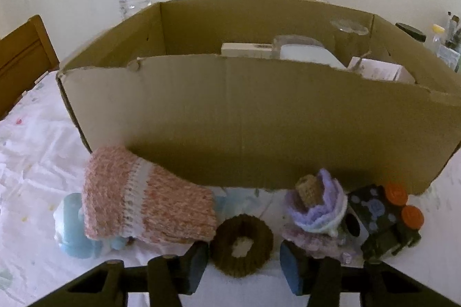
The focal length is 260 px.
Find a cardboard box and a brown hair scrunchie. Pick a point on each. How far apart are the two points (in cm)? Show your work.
Cardboard box: at (220, 121), depth ≈ 14.4 cm
Brown hair scrunchie: at (243, 225), depth ≈ 16.5 cm
Difference in the image plane ≈ 6.4 cm
Depth difference = 16.5 - 14.4 = 2.1 cm
Distance = √(difference in the image plane² + depth difference²) = √(6.4² + 2.1²) = 6.7 cm
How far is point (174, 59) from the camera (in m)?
0.113
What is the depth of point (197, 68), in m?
0.117
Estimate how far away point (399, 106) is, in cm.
12.4
